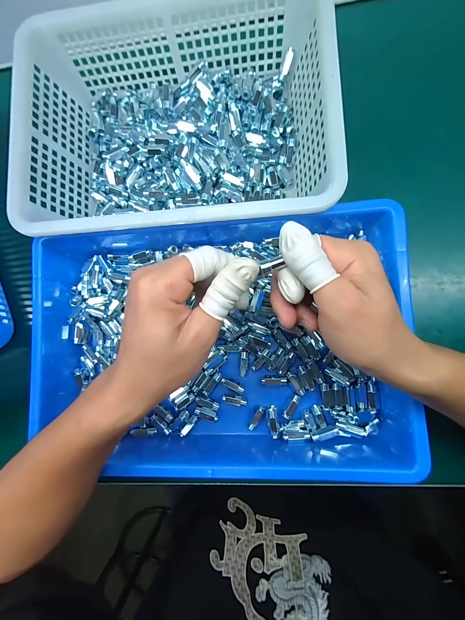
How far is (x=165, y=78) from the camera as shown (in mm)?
295

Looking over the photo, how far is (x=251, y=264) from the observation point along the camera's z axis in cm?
14.3

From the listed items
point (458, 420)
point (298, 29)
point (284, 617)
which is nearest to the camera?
point (458, 420)

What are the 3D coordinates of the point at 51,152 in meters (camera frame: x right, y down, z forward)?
(-0.202, -0.176, 0.272)

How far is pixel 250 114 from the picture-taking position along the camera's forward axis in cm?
28.5

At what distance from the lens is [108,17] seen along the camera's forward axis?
24.7cm

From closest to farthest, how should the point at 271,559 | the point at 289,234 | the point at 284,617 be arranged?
the point at 289,234 < the point at 284,617 < the point at 271,559

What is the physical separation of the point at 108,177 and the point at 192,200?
11.3 cm

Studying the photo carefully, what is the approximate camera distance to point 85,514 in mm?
1072

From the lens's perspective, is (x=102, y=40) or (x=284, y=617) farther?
(x=102, y=40)

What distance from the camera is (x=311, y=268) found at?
0.14 meters

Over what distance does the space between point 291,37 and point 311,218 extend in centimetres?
19.4

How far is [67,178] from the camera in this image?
0.943 ft

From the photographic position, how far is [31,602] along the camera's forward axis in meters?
0.17

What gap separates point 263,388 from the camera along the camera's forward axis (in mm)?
280

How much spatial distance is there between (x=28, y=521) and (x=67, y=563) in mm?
1327

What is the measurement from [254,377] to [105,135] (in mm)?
349

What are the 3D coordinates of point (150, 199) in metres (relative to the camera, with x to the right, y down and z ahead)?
(-0.095, -0.127, 0.280)

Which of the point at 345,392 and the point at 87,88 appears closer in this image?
the point at 345,392

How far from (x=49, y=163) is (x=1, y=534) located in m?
0.33

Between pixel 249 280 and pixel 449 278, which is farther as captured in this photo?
pixel 449 278

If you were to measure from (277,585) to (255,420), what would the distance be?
0.17 meters

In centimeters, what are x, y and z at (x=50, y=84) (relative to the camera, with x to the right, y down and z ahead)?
(-20.5, -25.3, 27.4)
